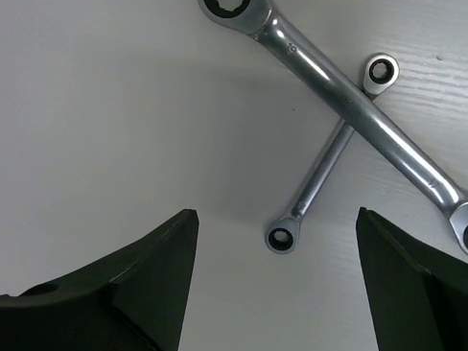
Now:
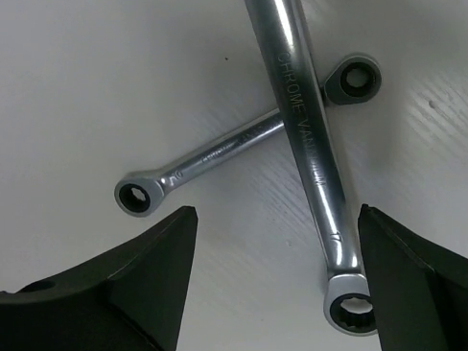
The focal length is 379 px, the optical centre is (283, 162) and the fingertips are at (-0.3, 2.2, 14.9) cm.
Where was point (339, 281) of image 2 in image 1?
[457, 216]
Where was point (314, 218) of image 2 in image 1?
[409, 180]
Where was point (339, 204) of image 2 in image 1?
[420, 159]
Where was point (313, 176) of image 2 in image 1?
[389, 152]
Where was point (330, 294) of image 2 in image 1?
[457, 232]
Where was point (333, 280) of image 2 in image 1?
[452, 219]
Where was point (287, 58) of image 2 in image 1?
[330, 85]
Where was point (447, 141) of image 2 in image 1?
[467, 75]
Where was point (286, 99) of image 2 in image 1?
[344, 108]
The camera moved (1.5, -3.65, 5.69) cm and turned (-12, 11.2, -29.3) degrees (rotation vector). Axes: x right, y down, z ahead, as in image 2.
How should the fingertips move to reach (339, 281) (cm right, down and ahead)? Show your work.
Match in image 1: (457, 216)
Lens distortion: small
With the camera's turn undone = (457, 216) rotated by (12, -11.2, 29.3) degrees = (348, 192)
Shift in y = 192 - 281 = -89 px
Pixels from centre = 192 - 162 = 30 px
Depth = (focal length · move down - pixels from centre · move ahead) / shift = (379 · (-3.65) - 30 · 5.69) / (-89) = (-1383.35 - 170.7) / (-89) = -1554.05 / (-89) = 17.5 cm
Right of the camera = (x - centre x) · depth / focal length = (339 - 283) · 17.5 / 379 = 2.6 cm
Down from the camera = (y - centre y) · depth / focal length = (281 - 162) · 17.5 / 379 = 5.5 cm
Offset = (right, down, depth) - fingertips = (2.6, 5.5, 17.5) - (-0.3, 2.2, 14.9) = (2.9, 3.3, 2.6) cm
Between the fingers? no
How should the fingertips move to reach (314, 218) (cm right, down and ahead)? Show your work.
Match in image 1: (409, 180)
Lens distortion: small
With the camera's turn undone = (409, 180) rotated by (12, -11.2, 29.3) degrees = (329, 143)
Shift in y = 143 - 218 = -75 px
Pixels from centre = 143 - 162 = -19 px
Depth = (focal length · move down - pixels from centre · move ahead) / shift = (379 · (-3.65) - (-19) · 5.69) / (-75) = (-1383.35 - (-108.11)) / (-75) = -1275.24 / (-75) = 17.0 cm
Right of the camera = (x - centre x) · depth / focal length = (314 - 283) · 17.0 / 379 = 1.4 cm
Down from the camera = (y - centre y) · depth / focal length = (218 - 162) · 17.0 / 379 = 2.5 cm
Offset = (right, down, depth) - fingertips = (1.4, 2.5, 17.0) - (-0.3, 2.2, 14.9) = (1.7, 0.3, 2.1) cm
Between the fingers? maybe
